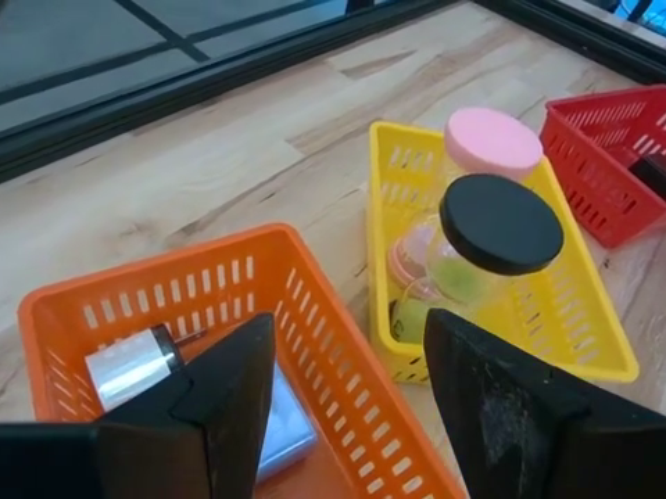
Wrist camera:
Which of the surface at (483, 135) or the surface at (530, 460) is the shorter distance from the camera?
the surface at (530, 460)
For the surface at (296, 453) and the surface at (122, 64), whose distance to the camera is larger?
the surface at (122, 64)
How far from the camera would you say the surface at (242, 399) is? Roughly is fine. Don't use digits.
seven centimetres
Checking: how far is the surface at (483, 135) from the surface at (296, 453)? Roughly is fine. Don't use digits.
sixteen centimetres
